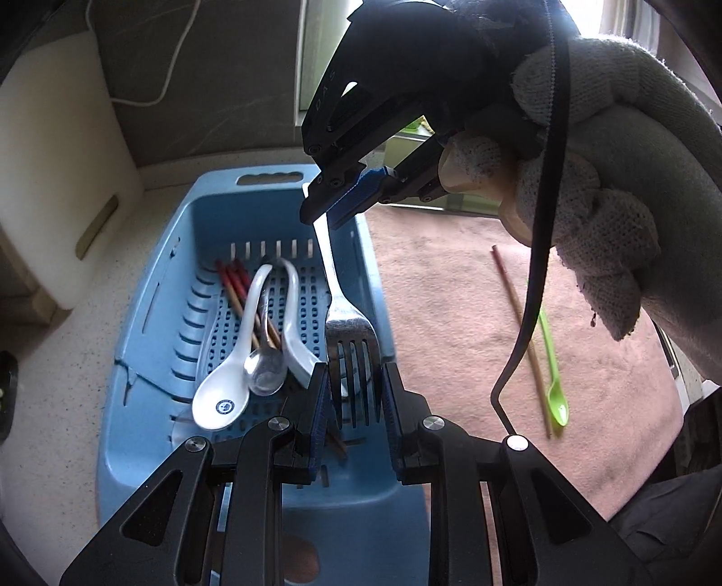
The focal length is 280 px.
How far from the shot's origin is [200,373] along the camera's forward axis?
0.20 meters

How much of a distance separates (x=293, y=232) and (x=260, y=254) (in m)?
0.04

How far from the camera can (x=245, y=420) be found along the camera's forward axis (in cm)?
18.4

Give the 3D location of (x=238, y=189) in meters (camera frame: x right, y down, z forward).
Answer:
(-0.119, -0.112, 0.247)

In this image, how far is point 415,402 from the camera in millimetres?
88

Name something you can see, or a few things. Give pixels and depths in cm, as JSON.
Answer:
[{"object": "green spoon", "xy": [553, 360], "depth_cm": 21.1}, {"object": "pink towel", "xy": [442, 293], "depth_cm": 25.5}, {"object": "blue basket", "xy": [180, 252], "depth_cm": 21.6}, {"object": "red chopstick", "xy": [511, 295], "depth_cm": 26.2}, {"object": "metal fork", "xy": [349, 333], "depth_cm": 12.4}, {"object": "metal spoon", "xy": [266, 371], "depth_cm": 19.5}]

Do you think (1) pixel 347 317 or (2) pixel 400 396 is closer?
(2) pixel 400 396

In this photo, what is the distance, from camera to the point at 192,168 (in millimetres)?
371

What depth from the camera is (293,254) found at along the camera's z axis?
0.972ft

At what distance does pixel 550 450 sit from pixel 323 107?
277 millimetres

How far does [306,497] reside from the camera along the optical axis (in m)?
0.15

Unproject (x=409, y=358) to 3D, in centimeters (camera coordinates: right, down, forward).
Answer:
(4.2, 4.6, 21.4)

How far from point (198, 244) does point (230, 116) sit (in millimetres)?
239

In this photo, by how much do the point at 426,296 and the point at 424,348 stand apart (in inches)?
2.20

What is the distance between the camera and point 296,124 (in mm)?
368

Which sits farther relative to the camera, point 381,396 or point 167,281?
point 167,281

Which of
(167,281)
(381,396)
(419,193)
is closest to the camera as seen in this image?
(381,396)

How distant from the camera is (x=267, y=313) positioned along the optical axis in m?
0.24
